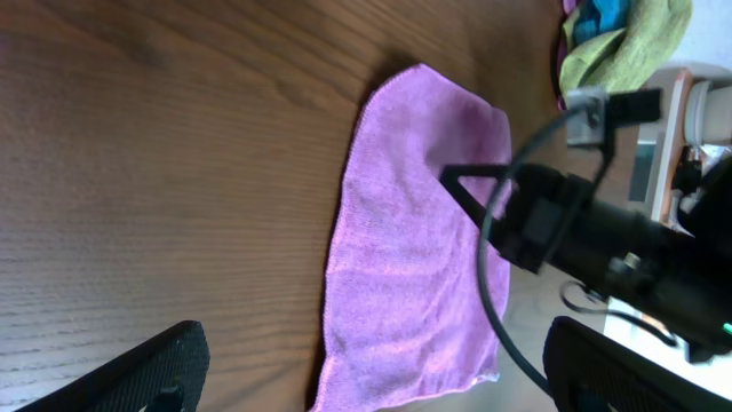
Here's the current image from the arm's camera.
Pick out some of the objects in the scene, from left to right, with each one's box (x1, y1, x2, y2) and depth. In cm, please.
- pink cloth: [312, 65, 511, 412]; 34.6 cm
- green cloth: [559, 0, 692, 95]; 42.3 cm

